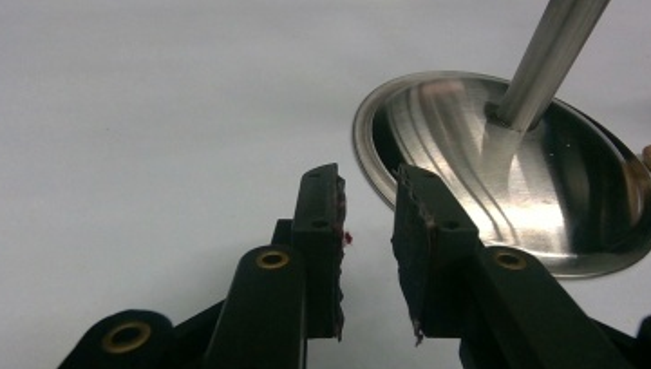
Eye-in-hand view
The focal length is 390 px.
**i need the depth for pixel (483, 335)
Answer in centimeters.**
6.5 centimetres

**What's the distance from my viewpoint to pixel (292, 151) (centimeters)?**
18.2 centimetres

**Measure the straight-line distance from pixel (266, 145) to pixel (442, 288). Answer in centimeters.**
12.6 centimetres

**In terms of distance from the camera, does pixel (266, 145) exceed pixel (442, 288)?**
yes

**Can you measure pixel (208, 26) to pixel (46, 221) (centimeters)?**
17.2 centimetres

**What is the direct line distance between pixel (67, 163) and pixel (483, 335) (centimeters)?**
17.0 centimetres

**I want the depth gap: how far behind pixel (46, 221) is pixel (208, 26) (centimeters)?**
12.2 centimetres

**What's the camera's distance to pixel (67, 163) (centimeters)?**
16.4 centimetres

